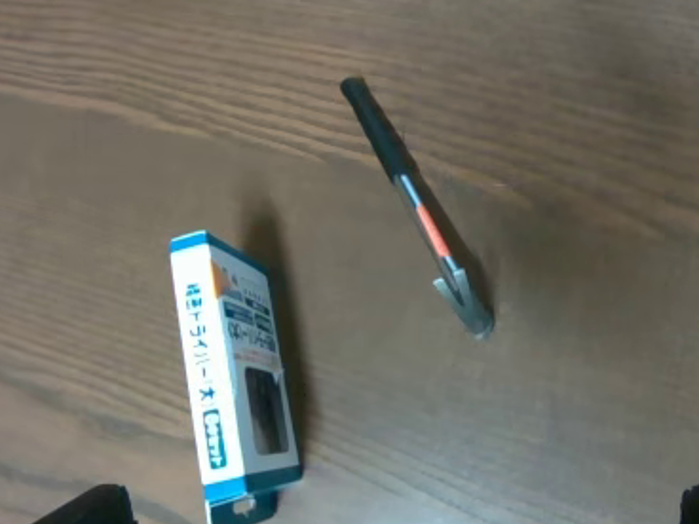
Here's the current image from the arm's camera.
Q: I'd like to know how much farther the spot at (194, 73) is than the spot at (688, 230) from where the camera is.
A: about 11.8cm
Q: distance camera the spot at (149, 340)
A: about 40.7cm
Q: What's the difference between how far the spot at (52, 150) is and how far the spot at (614, 338) is from the camera?
A: about 13.6cm
